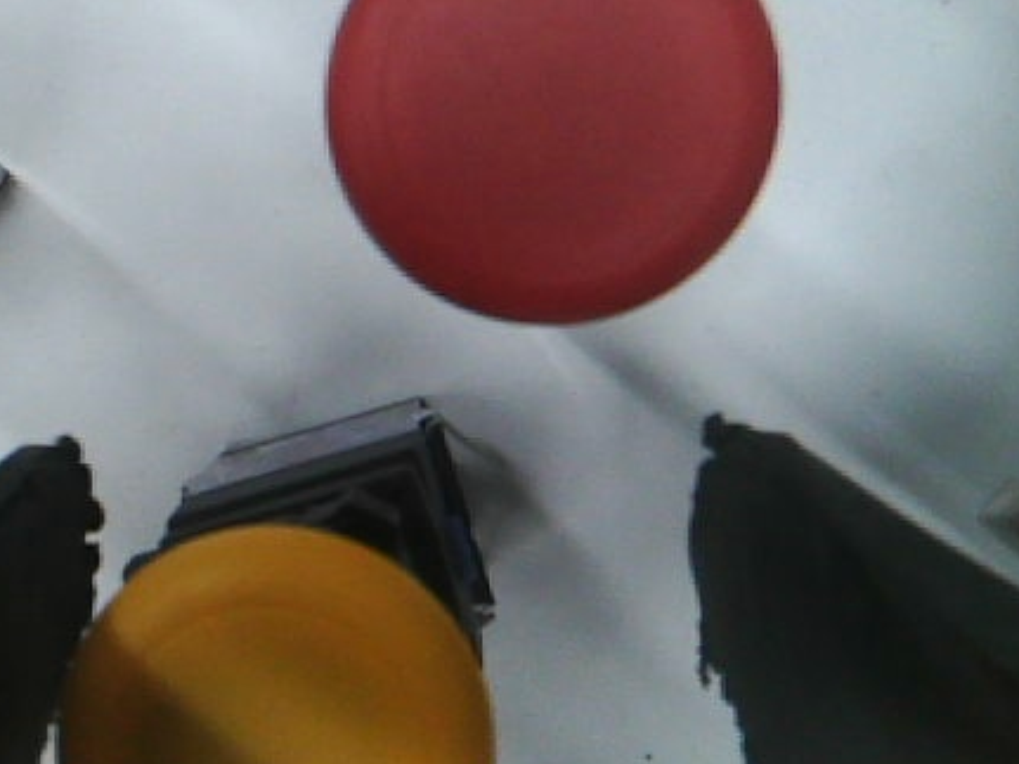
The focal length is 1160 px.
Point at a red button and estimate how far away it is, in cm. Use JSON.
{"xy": [554, 93], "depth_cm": 9.6}
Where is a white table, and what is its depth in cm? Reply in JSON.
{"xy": [956, 88], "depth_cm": 16.8}
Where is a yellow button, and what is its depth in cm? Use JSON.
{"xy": [275, 698], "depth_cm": 9.9}
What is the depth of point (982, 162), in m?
0.168
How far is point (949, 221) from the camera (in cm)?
16.8
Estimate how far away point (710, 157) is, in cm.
9.6
